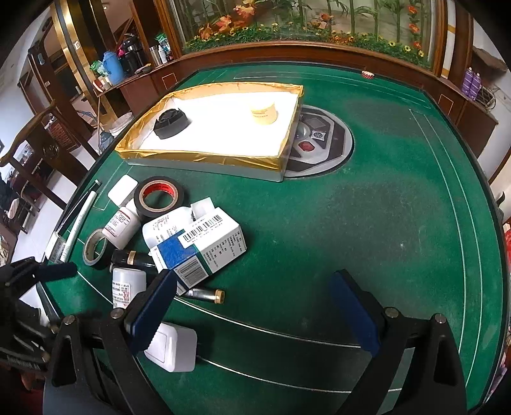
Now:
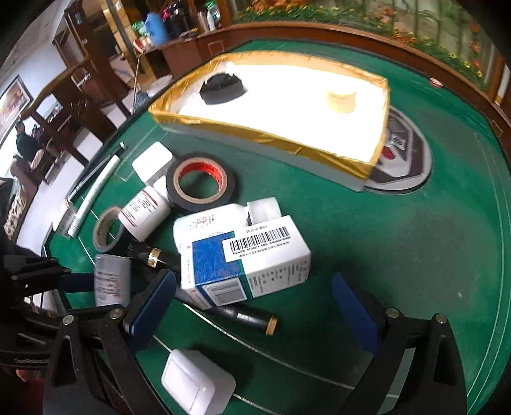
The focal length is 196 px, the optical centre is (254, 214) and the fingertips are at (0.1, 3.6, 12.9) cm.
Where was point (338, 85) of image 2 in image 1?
[261, 102]
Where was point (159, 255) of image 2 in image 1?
[134, 255]
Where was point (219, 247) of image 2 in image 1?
[177, 241]
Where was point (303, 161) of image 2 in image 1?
[231, 168]
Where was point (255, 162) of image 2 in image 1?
[199, 177]
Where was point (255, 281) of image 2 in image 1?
[209, 256]
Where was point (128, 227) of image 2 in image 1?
[110, 238]
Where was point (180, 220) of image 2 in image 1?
[146, 224]
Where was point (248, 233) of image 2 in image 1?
[194, 226]
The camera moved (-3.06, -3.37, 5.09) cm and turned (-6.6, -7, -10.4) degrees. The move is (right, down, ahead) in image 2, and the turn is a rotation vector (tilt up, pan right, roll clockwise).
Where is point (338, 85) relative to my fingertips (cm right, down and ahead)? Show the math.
Match in image 1: (261, 102)
Lens distortion: too large to triangulate
Estimated depth: about 17.9 cm
Right of the camera: about 9.8 cm
Down from the camera: about -15.2 cm
Offset = (right, down, depth) - fingertips = (9.8, -15.2, 17.9) - (0.1, 3.6, 12.9) = (9.7, -18.8, 5.0) cm
Between the fingers? no
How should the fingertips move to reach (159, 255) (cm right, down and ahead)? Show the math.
Match in image 1: (134, 255)
Lens distortion: significant, but it mostly cancels in the depth
Without the rotation = (134, 255) rotated by (6.6, 7, 10.4) degrees = (163, 212)
Shift in y = 212 - 255 = -43 px
Pixels from centre = 212 - 214 = -2 px
Depth = (focal length * move down - pixels from centre * move ahead) / shift = (196 * (-3.37) - (-2) * 5.09) / (-43) = (-660.52 - (-10.18)) / (-43) = -650.34 / (-43) = 15.1 cm
Right of the camera: about -8.1 cm
Down from the camera: about 3.5 cm
Offset = (right, down, depth) - fingertips = (-8.1, 3.5, 15.1) - (0.1, 3.6, 12.9) = (-8.2, -0.1, 2.2) cm
Between the fingers? no
